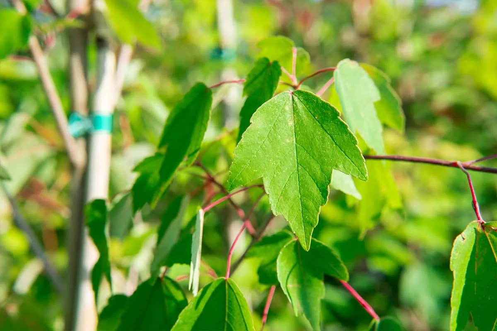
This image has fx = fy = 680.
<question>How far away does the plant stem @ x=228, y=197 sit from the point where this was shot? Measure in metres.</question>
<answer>about 0.378 meters</answer>
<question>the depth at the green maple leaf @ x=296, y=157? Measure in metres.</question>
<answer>about 0.335 meters</answer>
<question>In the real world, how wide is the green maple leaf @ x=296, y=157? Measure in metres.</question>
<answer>about 0.076 meters</answer>
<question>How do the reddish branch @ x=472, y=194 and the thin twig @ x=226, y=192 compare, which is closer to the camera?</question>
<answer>the reddish branch</answer>
